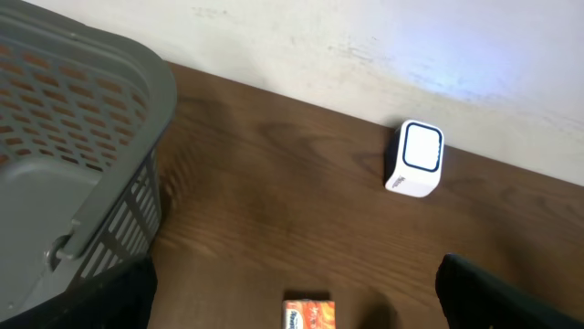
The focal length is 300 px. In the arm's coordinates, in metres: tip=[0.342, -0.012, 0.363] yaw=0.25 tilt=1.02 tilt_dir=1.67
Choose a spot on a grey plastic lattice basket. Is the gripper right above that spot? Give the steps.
Grey plastic lattice basket: pixel (94, 190)
Going straight down, the gripper lands at: (229, 326)
Offset right in the image ≈ -0.110 m
Offset up in the image ≈ 0.065 m
Image right, in the arm's axes = (cos(yaw), sin(yaw)) = (cos(0.25), sin(0.25)) = (0.969, 0.247)
Image up, in the arm's axes = (-sin(yaw), cos(yaw)) = (-0.247, 0.969)
Move = offset right · image right + offset up · image up = -0.110 · (0.969, 0.247) + 0.065 · (-0.247, 0.969) = (-0.123, 0.036) m
New position = tip + move = (0.342, -0.012) + (-0.123, 0.036) = (0.219, 0.024) m
Length of the move = √((-0.123)² + 0.036²) = 0.128 m
Lined up (within 0.02 m)? 0.128 ≥ 0.02, so no
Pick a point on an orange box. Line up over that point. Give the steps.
Orange box: pixel (308, 314)
Going straight down, the gripper lands at: (229, 326)
Offset right in the image ≈ 0.104 m
Offset up in the image ≈ 0.015 m
Image right, in the arm's axes = (cos(yaw), sin(yaw)) = (cos(0.25), sin(0.25)) = (0.969, 0.247)
Image up, in the arm's axes = (-sin(yaw), cos(yaw)) = (-0.247, 0.969)
Move = offset right · image right + offset up · image up = 0.104 · (0.969, 0.247) + 0.015 · (-0.247, 0.969) = (0.097, 0.040) m
New position = tip + move = (0.342, -0.012) + (0.097, 0.040) = (0.439, 0.028) m
Length of the move = √(0.097² + 0.040²) = 0.105 m
Already lined up (within 0.02 m)? 0.105 ≥ 0.02, so no
